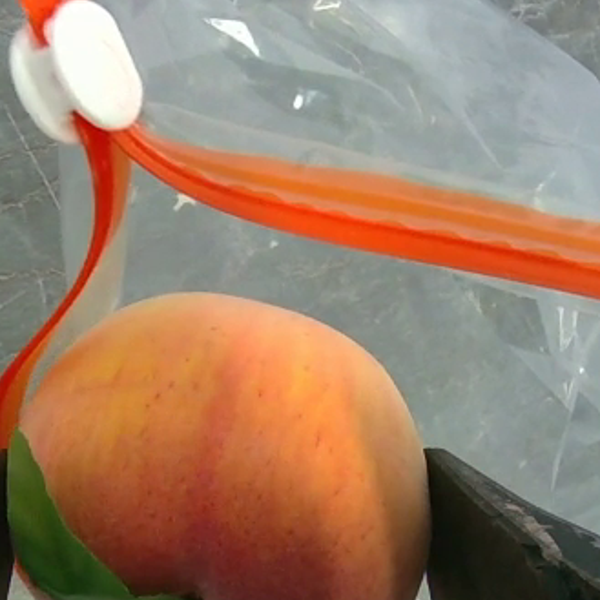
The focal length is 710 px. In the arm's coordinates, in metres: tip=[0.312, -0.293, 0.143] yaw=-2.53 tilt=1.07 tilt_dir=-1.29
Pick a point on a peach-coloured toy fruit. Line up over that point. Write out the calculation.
Peach-coloured toy fruit: pixel (219, 478)
Where the gripper would land: (218, 466)
Offset right in the picture ≈ -0.021 m
Offset up in the picture ≈ -0.001 m
Picture right, in the arm's axes = (cos(yaw), sin(yaw)) = (cos(-2.53), sin(-2.53)) = (-0.819, -0.574)
Picture up, in the arm's axes = (-sin(yaw), cos(yaw)) = (0.574, -0.819)
Move = offset right × picture right + offset up × picture up = -0.021 × (-0.819, -0.574) + (-0.001) × (0.574, -0.819) = (0.017, 0.013) m
New position = tip + move = (0.312, -0.293) + (0.017, 0.013) = (0.329, -0.280) m
Distance to move = √(0.017² + 0.013²) = 0.021 m
Lined up before the move (within 0.02 m)? 0.021 ≥ 0.02, so no
